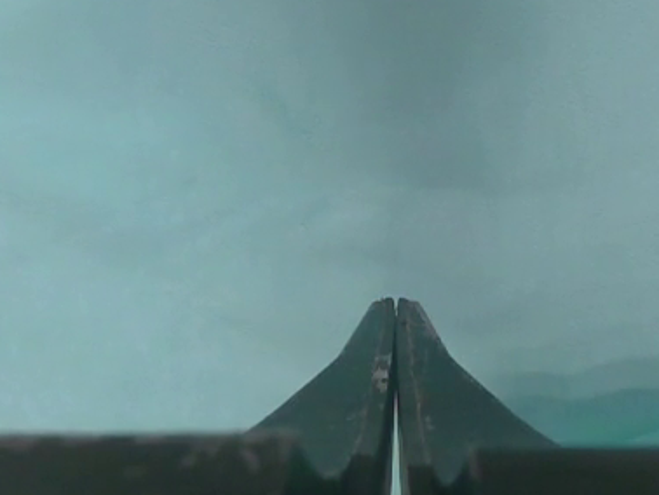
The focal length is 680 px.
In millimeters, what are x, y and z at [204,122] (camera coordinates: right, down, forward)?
(-36, -36, 203)

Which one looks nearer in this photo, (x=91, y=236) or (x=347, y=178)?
(x=347, y=178)

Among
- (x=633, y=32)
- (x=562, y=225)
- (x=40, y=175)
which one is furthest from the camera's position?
(x=40, y=175)

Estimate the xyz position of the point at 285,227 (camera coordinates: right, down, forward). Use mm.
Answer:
(-13, -6, 210)

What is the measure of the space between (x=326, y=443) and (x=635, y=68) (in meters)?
0.132

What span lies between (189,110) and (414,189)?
0.070 m

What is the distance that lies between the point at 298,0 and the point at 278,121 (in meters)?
0.034

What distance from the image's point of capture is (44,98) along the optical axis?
0.708 ft

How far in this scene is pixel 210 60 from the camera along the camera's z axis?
195 mm

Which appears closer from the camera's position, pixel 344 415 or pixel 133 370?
pixel 344 415

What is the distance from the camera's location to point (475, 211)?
0.625 feet

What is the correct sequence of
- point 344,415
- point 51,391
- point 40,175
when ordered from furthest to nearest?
point 51,391
point 40,175
point 344,415

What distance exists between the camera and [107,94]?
0.685 ft

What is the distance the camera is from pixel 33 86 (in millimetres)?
215

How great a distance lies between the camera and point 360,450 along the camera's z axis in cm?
7.2

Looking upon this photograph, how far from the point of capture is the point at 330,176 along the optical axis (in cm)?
19.9

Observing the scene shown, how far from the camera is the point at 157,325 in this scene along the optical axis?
239 millimetres

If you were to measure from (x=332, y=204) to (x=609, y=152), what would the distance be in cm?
8.0

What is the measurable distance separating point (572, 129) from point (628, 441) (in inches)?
3.73

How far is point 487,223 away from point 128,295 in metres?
0.124

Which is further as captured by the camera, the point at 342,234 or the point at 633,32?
the point at 342,234

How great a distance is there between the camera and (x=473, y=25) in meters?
0.171

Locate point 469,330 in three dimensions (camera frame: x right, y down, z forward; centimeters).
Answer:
(4.3, 2.5, 20.3)
